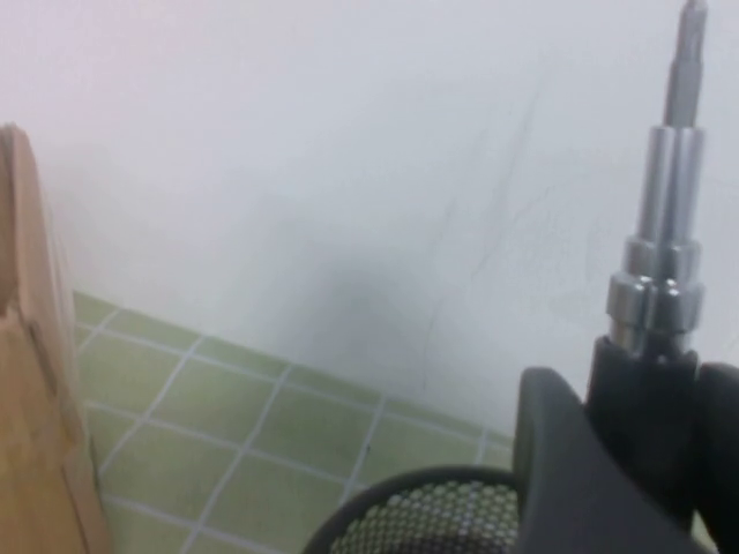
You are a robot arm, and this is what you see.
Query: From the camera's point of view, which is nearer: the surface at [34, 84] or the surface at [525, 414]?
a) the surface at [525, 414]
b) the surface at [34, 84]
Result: a
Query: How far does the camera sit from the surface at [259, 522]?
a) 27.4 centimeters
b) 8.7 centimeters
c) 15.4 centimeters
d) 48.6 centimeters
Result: a
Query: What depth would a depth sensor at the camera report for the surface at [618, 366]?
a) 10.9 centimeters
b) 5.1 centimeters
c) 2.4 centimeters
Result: a
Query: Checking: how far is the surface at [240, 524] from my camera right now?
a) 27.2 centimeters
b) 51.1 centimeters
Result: a
